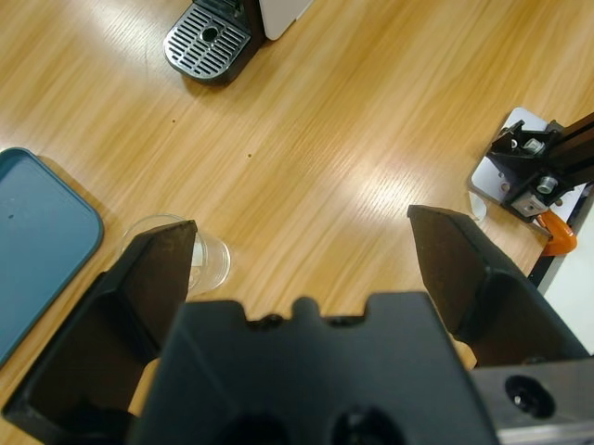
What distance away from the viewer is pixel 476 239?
0.08 metres

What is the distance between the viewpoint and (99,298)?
0.231 feet

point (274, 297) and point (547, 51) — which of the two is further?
point (547, 51)

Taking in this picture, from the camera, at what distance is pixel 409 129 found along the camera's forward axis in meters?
0.31

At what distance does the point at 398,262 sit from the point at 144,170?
30.0 cm

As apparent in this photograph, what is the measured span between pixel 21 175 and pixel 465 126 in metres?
0.51

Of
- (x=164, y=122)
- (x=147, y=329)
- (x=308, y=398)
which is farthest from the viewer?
(x=164, y=122)

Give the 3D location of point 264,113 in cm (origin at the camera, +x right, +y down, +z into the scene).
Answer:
(-4.5, -14.5, 31.5)

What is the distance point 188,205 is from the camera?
30.5 cm

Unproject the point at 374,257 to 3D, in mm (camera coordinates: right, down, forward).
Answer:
(76, 18, 295)

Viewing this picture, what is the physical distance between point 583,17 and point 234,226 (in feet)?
1.68

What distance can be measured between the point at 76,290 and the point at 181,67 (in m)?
0.27

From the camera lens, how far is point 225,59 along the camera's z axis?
297 mm

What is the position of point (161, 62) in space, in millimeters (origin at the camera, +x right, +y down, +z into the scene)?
(-167, -211, 324)

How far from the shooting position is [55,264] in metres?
0.30

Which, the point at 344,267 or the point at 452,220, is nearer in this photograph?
the point at 452,220

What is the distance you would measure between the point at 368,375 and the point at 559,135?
33.2 centimetres

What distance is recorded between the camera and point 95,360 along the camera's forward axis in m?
0.07

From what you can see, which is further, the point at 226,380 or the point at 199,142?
the point at 199,142

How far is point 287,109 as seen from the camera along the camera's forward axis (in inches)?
12.41

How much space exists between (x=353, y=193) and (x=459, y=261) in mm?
224

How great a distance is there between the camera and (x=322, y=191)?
0.997 ft

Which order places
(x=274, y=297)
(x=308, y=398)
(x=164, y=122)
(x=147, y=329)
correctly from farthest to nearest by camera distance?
1. (x=164, y=122)
2. (x=274, y=297)
3. (x=147, y=329)
4. (x=308, y=398)
